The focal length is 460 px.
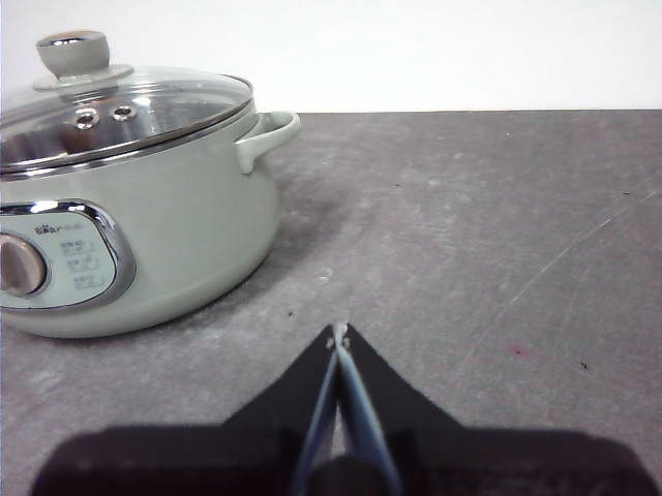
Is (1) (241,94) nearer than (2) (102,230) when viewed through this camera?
No

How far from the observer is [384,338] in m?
0.315

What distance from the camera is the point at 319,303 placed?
1.165 feet

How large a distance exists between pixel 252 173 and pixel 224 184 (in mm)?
29

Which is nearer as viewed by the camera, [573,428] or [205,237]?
[573,428]

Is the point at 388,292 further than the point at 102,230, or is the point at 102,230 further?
the point at 388,292

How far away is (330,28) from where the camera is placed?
738mm

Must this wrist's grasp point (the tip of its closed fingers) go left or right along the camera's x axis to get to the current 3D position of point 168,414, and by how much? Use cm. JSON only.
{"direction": "left", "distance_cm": 10.2}

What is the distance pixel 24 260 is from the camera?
268mm

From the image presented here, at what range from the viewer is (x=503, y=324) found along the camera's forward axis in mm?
314

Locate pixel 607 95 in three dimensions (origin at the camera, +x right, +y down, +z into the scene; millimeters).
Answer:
(384, -217, 671)

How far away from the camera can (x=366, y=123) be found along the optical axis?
73.1cm

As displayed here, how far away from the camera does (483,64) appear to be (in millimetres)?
699

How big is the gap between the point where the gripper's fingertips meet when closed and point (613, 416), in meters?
0.196

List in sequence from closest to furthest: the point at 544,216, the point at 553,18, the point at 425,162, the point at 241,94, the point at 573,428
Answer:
the point at 573,428, the point at 241,94, the point at 544,216, the point at 425,162, the point at 553,18

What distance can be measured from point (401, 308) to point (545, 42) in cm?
52.1

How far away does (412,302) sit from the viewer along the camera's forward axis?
345 mm

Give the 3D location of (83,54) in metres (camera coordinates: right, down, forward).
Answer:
(-0.176, -0.133, 0.323)

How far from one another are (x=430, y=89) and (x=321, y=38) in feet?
0.636

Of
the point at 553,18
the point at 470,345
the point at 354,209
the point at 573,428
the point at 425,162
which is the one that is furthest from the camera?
the point at 553,18

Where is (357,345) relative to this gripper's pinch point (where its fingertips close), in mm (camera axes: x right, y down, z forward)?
(5, -2, -21)

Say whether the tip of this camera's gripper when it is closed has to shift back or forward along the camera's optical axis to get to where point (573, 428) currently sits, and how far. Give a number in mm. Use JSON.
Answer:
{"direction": "forward", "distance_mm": 111}

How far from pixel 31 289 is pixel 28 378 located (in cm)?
7.9

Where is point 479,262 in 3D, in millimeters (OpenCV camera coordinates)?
(114, 13, 379)

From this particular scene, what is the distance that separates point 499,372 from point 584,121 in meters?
0.492

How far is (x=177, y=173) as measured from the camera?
0.956ft

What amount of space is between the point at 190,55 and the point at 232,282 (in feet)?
2.070
